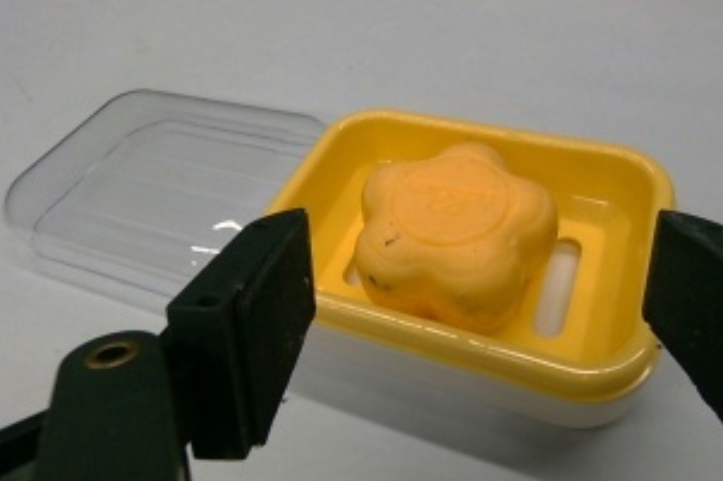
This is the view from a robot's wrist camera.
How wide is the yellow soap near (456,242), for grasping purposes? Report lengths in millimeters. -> Roughly 60 mm.
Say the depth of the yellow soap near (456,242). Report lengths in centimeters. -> Approximately 14.9 cm.
